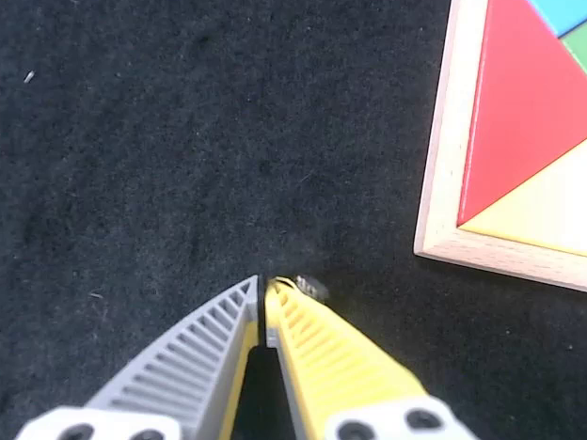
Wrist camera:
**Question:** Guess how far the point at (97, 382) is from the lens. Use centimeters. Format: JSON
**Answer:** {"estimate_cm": 13.1}

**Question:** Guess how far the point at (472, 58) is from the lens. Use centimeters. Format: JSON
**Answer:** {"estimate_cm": 14.8}

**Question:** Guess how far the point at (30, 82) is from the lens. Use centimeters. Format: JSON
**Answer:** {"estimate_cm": 13.7}

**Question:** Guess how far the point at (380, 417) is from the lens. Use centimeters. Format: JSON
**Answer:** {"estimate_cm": 7.3}

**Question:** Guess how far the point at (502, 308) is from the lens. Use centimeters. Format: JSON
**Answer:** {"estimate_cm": 14.3}

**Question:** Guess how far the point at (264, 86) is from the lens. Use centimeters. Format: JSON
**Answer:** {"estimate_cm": 14.3}

